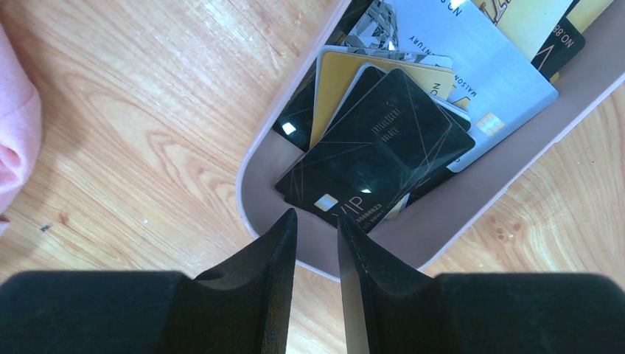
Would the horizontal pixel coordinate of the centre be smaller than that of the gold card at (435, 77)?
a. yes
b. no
a
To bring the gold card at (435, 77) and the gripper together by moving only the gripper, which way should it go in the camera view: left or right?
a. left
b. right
b
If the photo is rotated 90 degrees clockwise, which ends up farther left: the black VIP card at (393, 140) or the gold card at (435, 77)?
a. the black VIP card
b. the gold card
a
